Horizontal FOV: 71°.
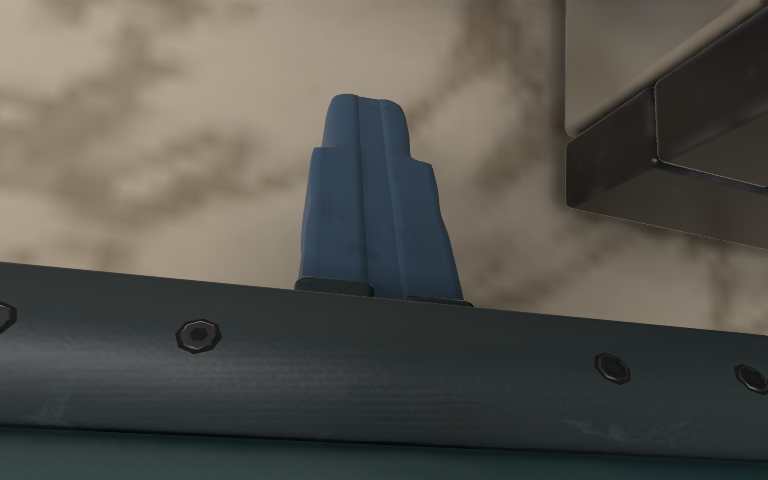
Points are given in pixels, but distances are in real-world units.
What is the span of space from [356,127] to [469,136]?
0.346ft

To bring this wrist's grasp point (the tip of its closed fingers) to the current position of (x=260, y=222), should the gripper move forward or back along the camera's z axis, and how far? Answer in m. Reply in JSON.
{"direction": "forward", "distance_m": 0.040}

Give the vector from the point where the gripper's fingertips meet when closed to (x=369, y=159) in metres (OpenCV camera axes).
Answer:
(0.003, 0.013, -0.030)

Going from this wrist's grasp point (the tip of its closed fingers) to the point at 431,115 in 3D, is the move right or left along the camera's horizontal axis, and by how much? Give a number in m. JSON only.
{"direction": "right", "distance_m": 0.026}

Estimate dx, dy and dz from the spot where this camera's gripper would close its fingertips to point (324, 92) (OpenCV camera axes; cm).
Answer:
(-1.7, -2.7, 6.0)

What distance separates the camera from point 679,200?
0.627 feet

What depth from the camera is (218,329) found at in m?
0.06

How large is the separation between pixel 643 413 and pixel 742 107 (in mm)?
111

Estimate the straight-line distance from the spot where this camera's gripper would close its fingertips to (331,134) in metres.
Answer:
0.03

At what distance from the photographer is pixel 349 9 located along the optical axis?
0.727 feet

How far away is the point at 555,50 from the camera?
24.8 cm

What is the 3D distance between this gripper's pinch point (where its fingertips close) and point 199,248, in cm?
7.3

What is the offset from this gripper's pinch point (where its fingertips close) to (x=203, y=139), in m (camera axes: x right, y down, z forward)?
(-0.058, -0.005, 0.042)

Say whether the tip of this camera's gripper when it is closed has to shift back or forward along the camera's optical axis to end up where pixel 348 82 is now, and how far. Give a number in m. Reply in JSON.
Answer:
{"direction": "forward", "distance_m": 0.064}

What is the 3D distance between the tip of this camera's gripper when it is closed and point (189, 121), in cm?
7.7

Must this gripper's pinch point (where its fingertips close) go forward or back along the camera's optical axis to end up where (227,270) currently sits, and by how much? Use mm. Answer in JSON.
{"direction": "forward", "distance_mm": 33}

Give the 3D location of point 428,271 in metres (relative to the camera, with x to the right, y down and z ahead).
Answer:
(0.008, 0.005, 0.094)

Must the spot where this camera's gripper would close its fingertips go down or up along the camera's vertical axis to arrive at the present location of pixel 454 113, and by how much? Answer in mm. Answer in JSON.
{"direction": "up", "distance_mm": 22}

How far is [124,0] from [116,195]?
75 millimetres

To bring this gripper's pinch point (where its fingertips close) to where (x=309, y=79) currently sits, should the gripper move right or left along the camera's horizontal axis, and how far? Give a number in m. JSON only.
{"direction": "left", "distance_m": 0.023}
